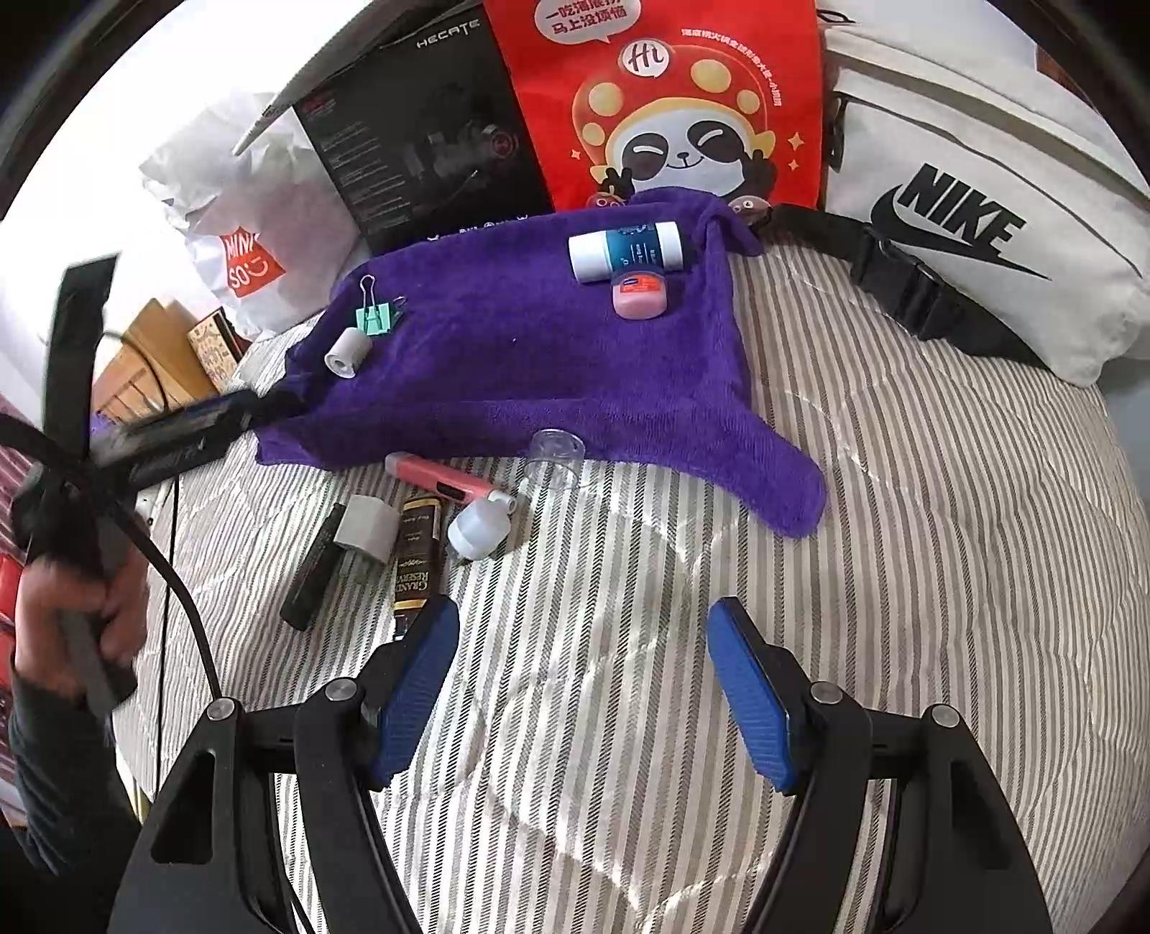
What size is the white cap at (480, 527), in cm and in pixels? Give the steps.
Physical span ≈ 3.2 cm
Edge pixels: (456, 552), (504, 504)
Span in pixels = √((504 - 456)² + (552 - 504)²) = 68 px
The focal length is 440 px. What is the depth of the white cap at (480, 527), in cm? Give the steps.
Depth = focal length · physical span / span in pixels = 440 · 3.2 / 68 = 20.7 cm
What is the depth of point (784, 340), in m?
0.236
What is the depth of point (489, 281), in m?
0.330
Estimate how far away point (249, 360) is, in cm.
42.7
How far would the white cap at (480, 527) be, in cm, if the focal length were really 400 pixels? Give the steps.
Depth = focal length · physical span / span in pixels = 400 · 3.2 / 68 = 18.8 cm
